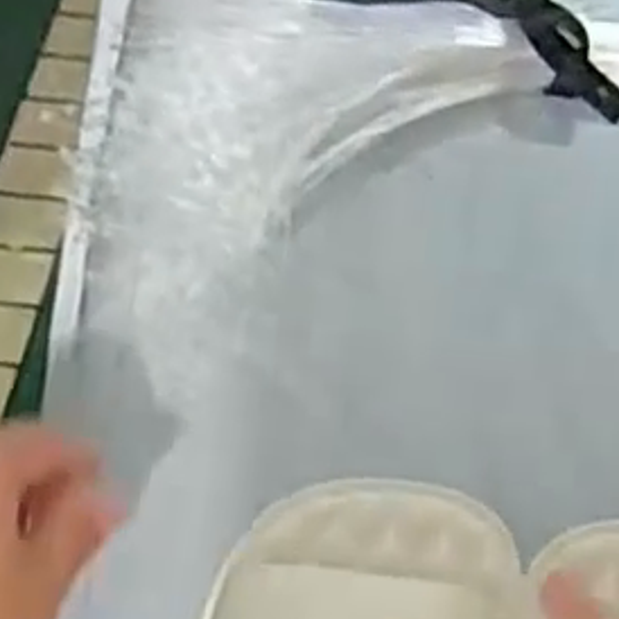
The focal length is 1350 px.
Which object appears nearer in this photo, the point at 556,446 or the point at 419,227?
the point at 556,446

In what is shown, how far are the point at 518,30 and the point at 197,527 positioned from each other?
29.1 centimetres

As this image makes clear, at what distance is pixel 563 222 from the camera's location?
2.013 ft

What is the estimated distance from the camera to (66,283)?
1.912 ft

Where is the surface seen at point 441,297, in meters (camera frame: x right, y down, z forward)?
(0.057, -0.005, 0.577)

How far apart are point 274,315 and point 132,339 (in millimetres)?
59

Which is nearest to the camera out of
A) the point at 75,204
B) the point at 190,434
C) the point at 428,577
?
the point at 428,577

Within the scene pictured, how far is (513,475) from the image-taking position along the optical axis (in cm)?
54.0

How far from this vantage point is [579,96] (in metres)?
0.655

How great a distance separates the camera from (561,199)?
0.624m

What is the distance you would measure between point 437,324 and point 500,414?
1.89 inches

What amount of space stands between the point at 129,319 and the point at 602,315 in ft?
0.658

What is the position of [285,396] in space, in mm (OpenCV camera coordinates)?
(-9, 35, 551)

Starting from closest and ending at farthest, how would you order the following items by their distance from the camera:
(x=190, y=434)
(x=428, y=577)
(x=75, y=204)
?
(x=428, y=577)
(x=190, y=434)
(x=75, y=204)

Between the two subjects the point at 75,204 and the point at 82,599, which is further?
the point at 75,204

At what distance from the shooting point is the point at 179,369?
1.829ft

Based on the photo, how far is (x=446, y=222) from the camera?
60.6 centimetres

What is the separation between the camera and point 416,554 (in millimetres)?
483

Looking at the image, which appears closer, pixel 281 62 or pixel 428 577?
pixel 428 577

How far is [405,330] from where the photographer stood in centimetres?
56.7

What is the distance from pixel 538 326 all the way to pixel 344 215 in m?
0.099

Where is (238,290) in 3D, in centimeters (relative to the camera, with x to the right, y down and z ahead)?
(-3.0, -0.8, 57.6)

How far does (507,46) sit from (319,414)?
213 millimetres
